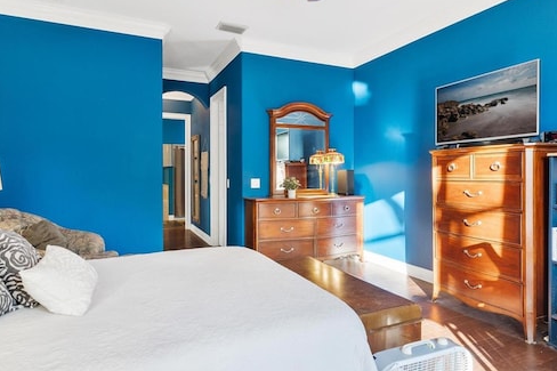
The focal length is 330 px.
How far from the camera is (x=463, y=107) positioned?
3.07 meters

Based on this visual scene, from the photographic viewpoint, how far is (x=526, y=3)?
2.61 meters

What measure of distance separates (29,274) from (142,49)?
3.04 meters

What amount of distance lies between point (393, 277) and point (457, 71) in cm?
229

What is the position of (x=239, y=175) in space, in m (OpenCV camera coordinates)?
(-0.50, -0.14, 4.26)

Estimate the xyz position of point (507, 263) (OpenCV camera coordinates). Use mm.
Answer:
(1689, 570, 2409)

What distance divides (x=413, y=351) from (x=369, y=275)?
2.64 meters

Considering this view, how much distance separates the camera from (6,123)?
320 centimetres

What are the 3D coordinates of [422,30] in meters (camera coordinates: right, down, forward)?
(1.58, -1.70, 3.53)

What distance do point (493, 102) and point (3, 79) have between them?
4.46 m

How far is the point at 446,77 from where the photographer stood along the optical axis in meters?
3.33

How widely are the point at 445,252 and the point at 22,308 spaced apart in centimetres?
294

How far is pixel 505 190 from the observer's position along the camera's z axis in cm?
240

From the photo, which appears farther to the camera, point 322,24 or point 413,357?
point 322,24

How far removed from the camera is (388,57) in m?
4.05

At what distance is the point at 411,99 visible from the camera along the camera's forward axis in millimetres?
3741

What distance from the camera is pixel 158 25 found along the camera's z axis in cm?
362

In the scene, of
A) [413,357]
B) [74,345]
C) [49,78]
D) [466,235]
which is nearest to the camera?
[74,345]

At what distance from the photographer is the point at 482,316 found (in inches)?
109

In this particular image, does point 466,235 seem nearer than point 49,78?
Yes

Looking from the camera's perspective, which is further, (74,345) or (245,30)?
(245,30)

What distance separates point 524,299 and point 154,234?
3451 millimetres

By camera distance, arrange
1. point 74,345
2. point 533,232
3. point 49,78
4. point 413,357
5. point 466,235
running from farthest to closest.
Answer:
point 49,78 → point 466,235 → point 533,232 → point 413,357 → point 74,345
